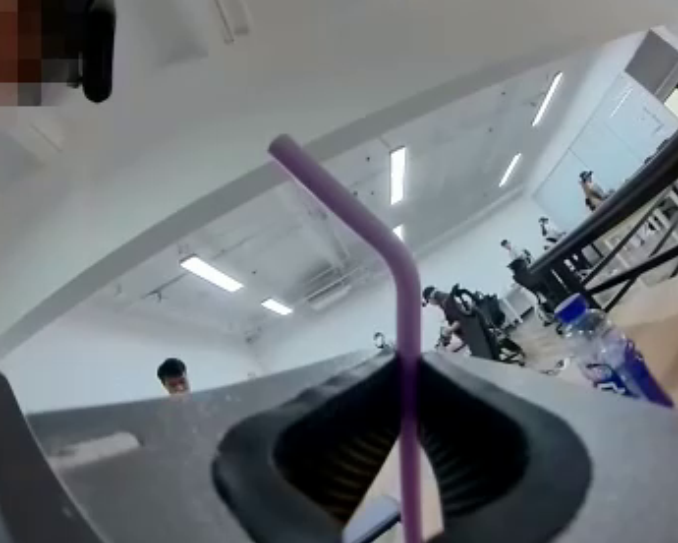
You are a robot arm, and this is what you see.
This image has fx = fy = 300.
pixel column 223, row 60 depth estimate (metres) = 1.87
pixel column 291, row 12 depth from viewpoint (metres) = 1.91
pixel column 364, row 81 distance to camera (metres) = 1.62
